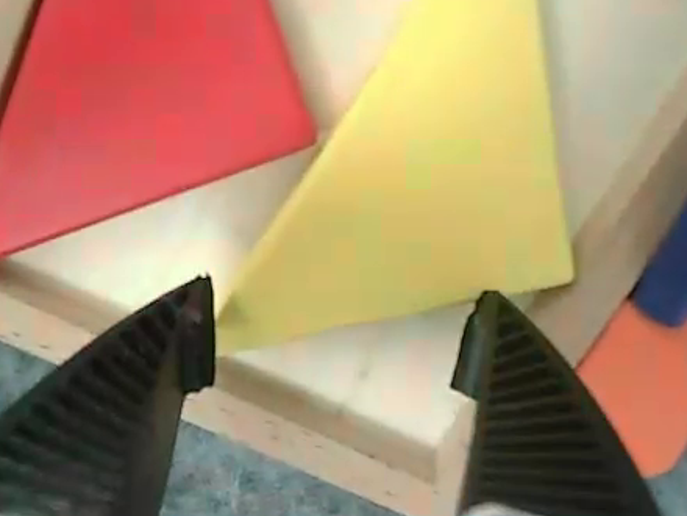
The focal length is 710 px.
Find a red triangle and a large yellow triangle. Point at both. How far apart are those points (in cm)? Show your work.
Red triangle: at (156, 88), depth ≈ 12.0 cm
Large yellow triangle: at (428, 205), depth ≈ 12.4 cm
Difference across the image ≈ 5.1 cm
Depth difference = 12.4 - 12.0 = 0.4 cm
Straight-line distance = sqrt(difference across the image^2 + depth difference^2) = sqrt(5.1^2 + 0.4^2) = 5.1 cm
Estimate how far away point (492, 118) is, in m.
0.12
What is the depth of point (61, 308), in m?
0.14
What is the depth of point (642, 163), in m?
0.12
